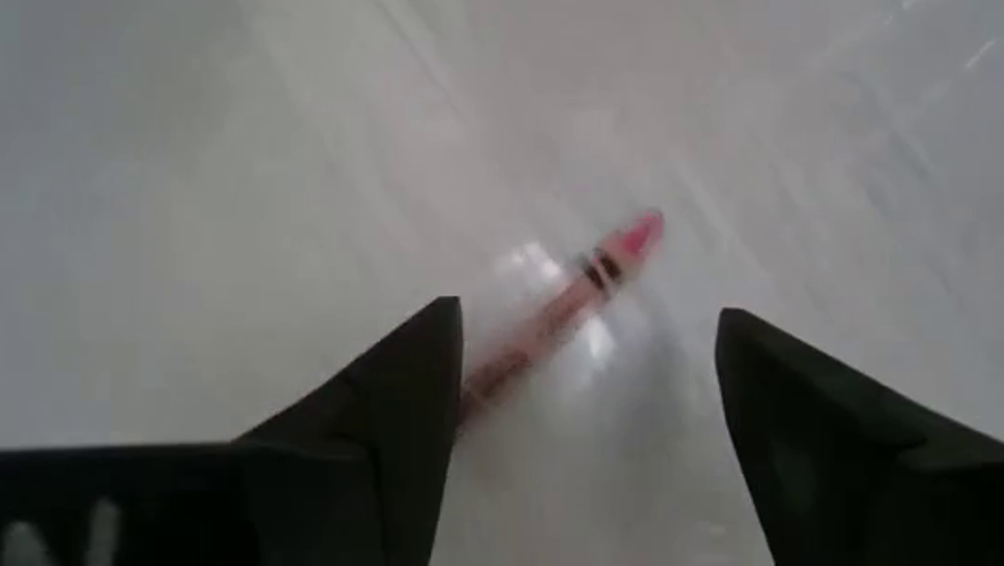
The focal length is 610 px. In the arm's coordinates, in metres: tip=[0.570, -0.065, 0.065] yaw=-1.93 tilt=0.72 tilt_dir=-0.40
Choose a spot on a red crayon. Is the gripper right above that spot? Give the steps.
Red crayon: at (611, 267)
Where the gripper would land: (578, 355)
Offset right in the image ≈ 0.008 m
Offset up in the image ≈ 0.020 m
Image right, in the arm's axes = (cos(yaw), sin(yaw)) = (cos(-1.93), sin(-1.93)) = (-0.352, -0.936)
Image up, in the arm's axes = (-sin(yaw), cos(yaw)) = (0.936, -0.352)
Move = offset right · image right + offset up · image up = 0.008 · (-0.352, -0.936) + 0.020 · (0.936, -0.352) = (0.016, -0.015) m
New position = tip + move = (0.570, -0.065) + (0.016, -0.015) = (0.586, -0.080) m
Length of the move = √(0.016² + (-0.015)²) = 0.022 m
Lined up (within 0.02 m)? 0.022 ≥ 0.02, so no
